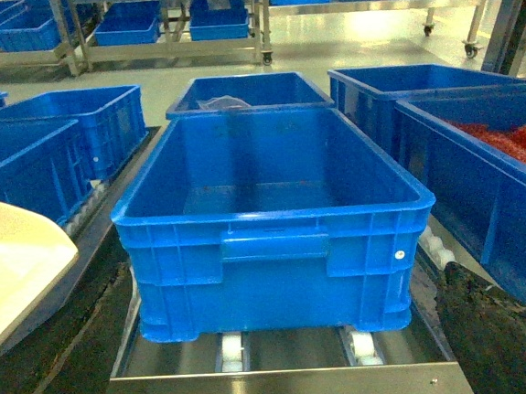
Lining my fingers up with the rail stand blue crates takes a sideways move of 0.019 m right.
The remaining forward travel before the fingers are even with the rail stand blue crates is 0.203 m.
